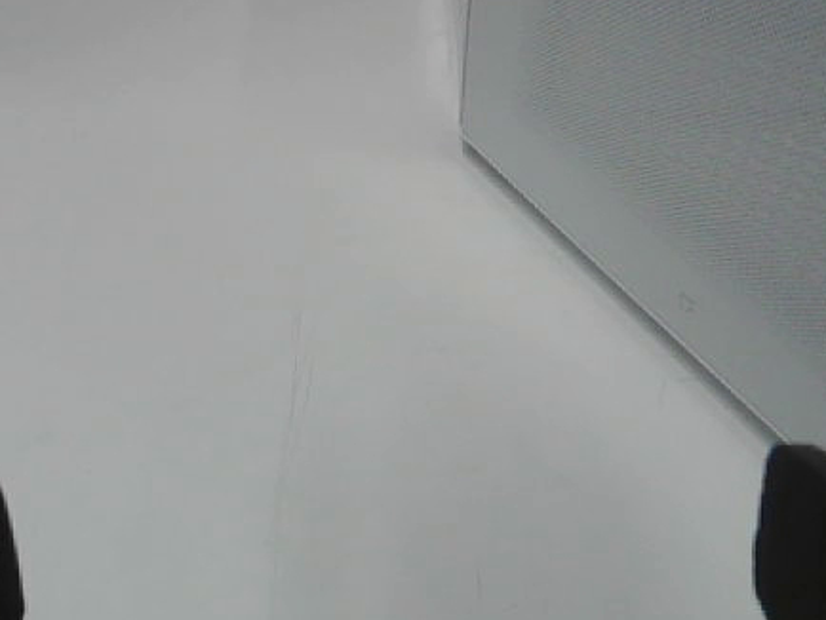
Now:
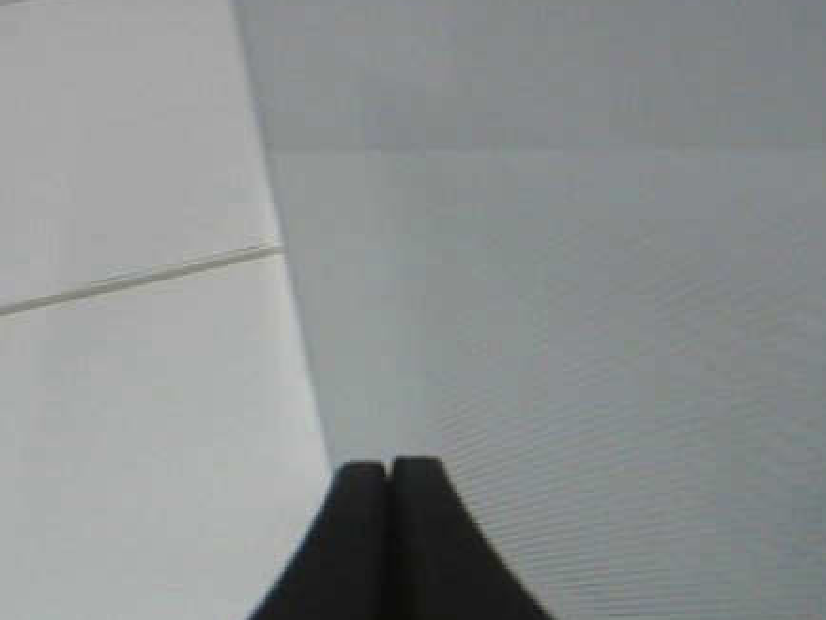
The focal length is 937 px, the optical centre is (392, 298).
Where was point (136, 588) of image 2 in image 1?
[313, 137]
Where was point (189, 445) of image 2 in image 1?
[354, 64]
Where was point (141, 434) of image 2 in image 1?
[321, 50]
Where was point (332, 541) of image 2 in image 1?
on the gripper
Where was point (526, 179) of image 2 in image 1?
out of view
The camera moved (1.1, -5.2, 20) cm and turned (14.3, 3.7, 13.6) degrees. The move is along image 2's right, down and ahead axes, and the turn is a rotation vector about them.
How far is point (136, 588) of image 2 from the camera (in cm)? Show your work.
Same point in image 1: (313, 137)
Lens distortion: small
With the camera's turn undone = (313, 137) rotated by (-14.3, -3.7, -13.6) degrees = (245, 400)
Shift in y = 400 - 588 = -188 px
Pixels from centre = 400 - 298 = 102 px
Depth = (focal length × move down - pixels from centre × move ahead) / shift = (937 × (-5.2) - 102 × 20) / (-188) = (-4872.4 - 2040) / (-188) = -6912.4 / (-188) = 36.8 cm
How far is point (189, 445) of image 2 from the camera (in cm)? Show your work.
Same point in image 1: (354, 64)
Lens distortion: small
With the camera's turn undone = (354, 64) rotated by (-14.3, -3.7, -13.6) degrees = (270, 322)
Shift in y = 322 - 445 = -123 px
Pixels from centre = 322 - 298 = 24 px
Depth = (focal length × move down - pixels from centre × move ahead) / shift = (937 × (-5.2) - 24 × 20) / (-123) = (-4872.4 - 480) / (-123) = -5352.4 / (-123) = 43.5 cm
